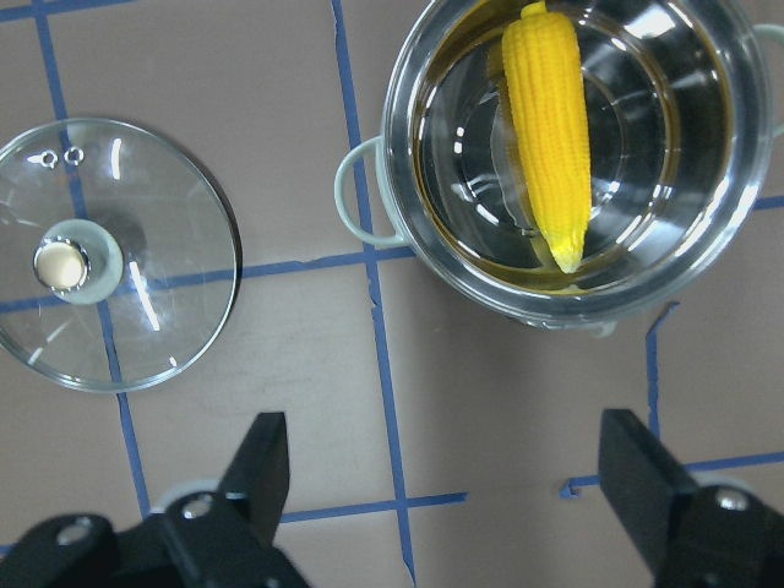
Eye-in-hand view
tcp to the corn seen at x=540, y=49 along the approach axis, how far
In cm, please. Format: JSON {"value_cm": 25}
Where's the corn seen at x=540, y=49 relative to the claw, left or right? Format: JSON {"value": "right"}
